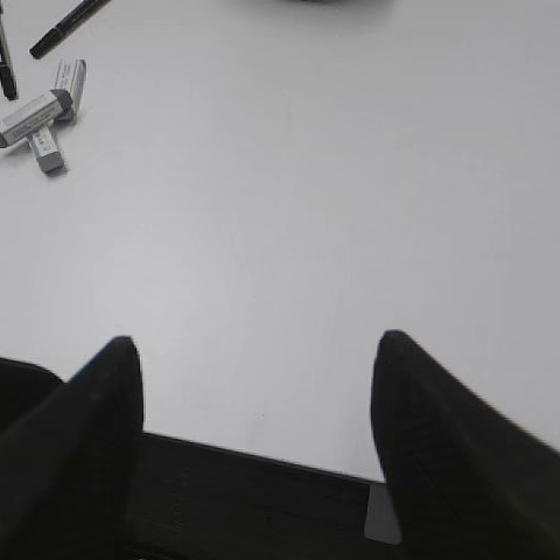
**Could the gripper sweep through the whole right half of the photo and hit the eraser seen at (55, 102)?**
no

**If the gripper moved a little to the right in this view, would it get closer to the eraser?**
no

